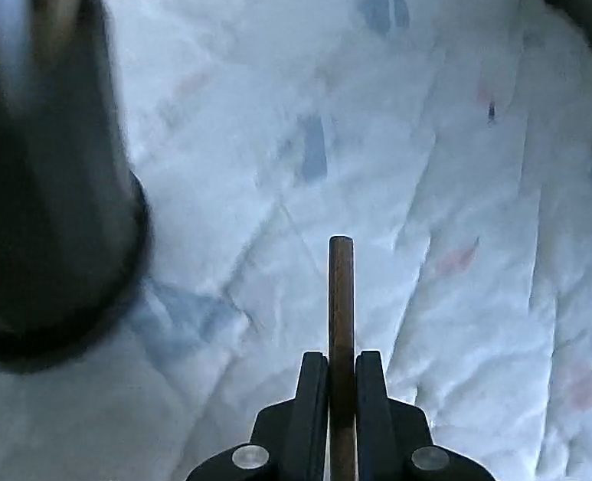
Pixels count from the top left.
Query: Kindly provide the distance between the spot at (498, 410) and the spot at (240, 412).
[A] 1 inch [B] 2 inches [C] 4 inches [D] 3 inches
Result: [C]
Query: Depth reading at the spot at (556, 259)?
[A] 29 inches [B] 9 inches [C] 5 inches [D] 16 inches
Result: [B]
Query: Which is more close to camera, the spot at (560, 175) or the spot at (345, 430)?
[A] the spot at (345, 430) [B] the spot at (560, 175)
Result: [A]
Query: Which is the more faraway one, the spot at (498, 410) or the spot at (65, 35)?
[A] the spot at (498, 410) [B] the spot at (65, 35)
Result: [A]
Query: Based on this photo, what's the distance between the spot at (65, 35) and the spot at (556, 259)?
[A] 6 inches [B] 15 inches [C] 24 inches [D] 10 inches
Result: [D]
Query: how far away is the spot at (240, 412) from the camera in this shot
[A] 3 inches [B] 7 inches
Result: [B]
Query: At what distance from the camera does the spot at (508, 60) appear?
[A] 43 inches [B] 13 inches [C] 24 inches
Result: [B]
